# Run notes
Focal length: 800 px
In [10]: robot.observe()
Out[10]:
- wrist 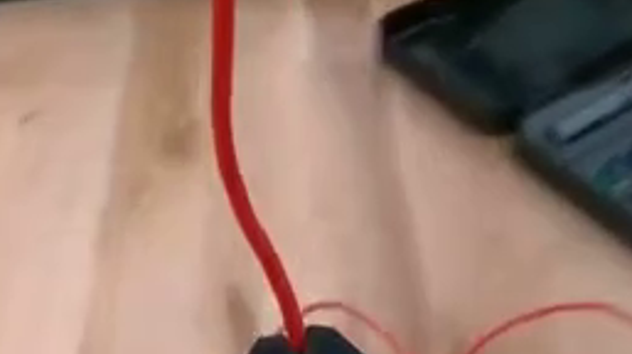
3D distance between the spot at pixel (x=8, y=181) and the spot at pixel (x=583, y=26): 29.3 cm
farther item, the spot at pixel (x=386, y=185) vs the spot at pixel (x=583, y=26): the spot at pixel (x=583, y=26)
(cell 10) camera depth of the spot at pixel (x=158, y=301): 31.3 cm
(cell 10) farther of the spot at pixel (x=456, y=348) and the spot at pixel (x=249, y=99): the spot at pixel (x=249, y=99)
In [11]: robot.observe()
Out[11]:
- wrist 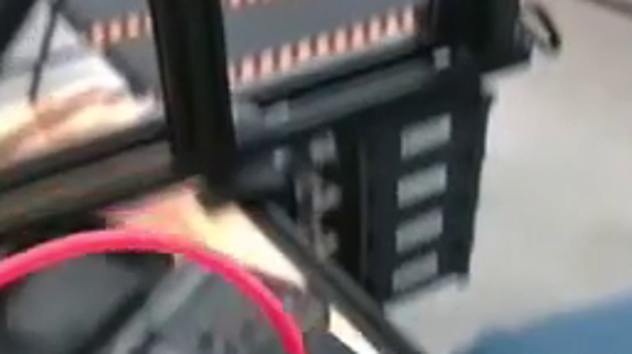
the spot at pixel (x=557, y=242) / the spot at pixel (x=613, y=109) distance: 58.8 cm
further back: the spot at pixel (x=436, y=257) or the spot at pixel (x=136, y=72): the spot at pixel (x=136, y=72)
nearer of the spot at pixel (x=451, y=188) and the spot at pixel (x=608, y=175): the spot at pixel (x=451, y=188)
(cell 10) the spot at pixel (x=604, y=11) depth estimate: 42.9 cm
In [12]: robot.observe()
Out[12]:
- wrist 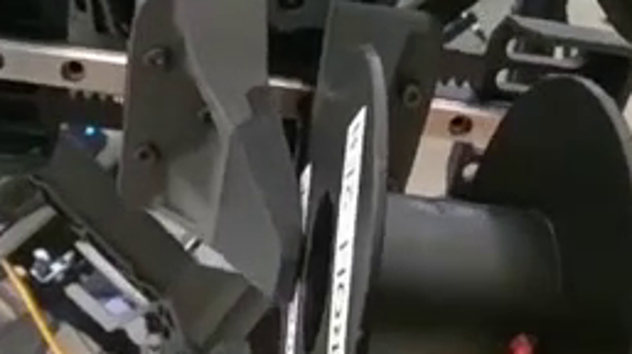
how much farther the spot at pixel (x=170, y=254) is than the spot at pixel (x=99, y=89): 37.7 cm
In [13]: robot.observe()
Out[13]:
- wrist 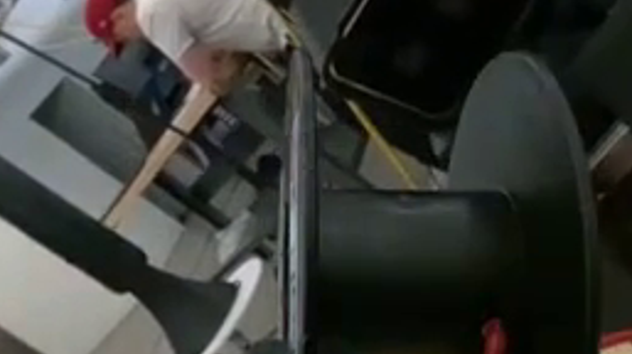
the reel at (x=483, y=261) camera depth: 12.7 cm
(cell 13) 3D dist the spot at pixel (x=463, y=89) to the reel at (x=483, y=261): 11.0 cm
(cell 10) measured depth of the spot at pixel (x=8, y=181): 36.5 cm
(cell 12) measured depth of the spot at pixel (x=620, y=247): 10.2 cm
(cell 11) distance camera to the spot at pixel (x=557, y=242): 166.4 cm
